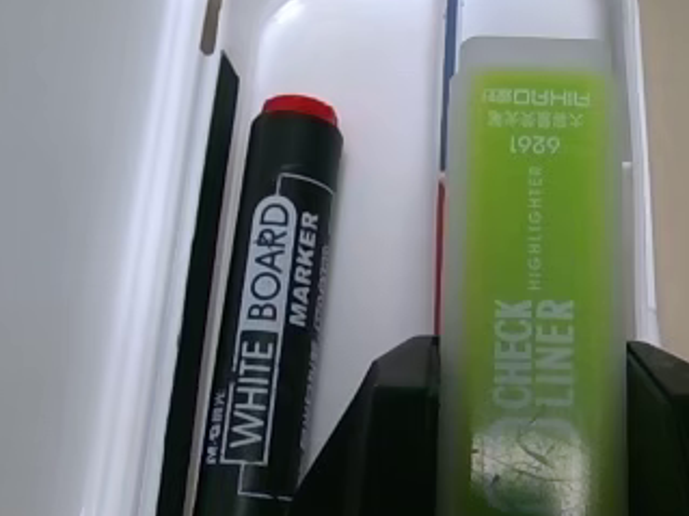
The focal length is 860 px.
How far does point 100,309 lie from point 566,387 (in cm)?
9.3

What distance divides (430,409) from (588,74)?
0.164 ft

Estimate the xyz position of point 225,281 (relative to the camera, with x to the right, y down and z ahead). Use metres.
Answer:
(-0.023, 0.005, 0.173)

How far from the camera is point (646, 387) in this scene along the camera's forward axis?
9.8cm

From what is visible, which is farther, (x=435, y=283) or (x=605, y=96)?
(x=435, y=283)

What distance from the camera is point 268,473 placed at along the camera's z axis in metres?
0.14

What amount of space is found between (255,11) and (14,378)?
0.331 ft

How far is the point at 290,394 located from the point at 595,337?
0.07 meters

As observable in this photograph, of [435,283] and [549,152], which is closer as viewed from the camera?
[549,152]

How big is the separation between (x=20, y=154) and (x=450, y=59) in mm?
87

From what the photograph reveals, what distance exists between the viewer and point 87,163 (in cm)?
16.3

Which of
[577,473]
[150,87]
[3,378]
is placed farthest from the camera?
[150,87]

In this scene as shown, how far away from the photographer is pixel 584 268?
103 mm

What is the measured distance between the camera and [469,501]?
9.7cm

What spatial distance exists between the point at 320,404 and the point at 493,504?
0.228 feet

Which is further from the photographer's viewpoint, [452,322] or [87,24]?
[87,24]

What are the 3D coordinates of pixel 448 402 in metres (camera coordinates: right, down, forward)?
(0.013, 0.018, 0.102)

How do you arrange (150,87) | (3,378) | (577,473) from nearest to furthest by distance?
(577,473), (3,378), (150,87)

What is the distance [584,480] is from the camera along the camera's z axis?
9.6cm

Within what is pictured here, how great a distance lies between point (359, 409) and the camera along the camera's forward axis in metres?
0.10

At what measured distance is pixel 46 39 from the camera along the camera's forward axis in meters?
0.16

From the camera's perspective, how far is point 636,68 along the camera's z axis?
175 mm

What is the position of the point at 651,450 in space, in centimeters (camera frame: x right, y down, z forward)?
(3.5, 2.2, 9.2)
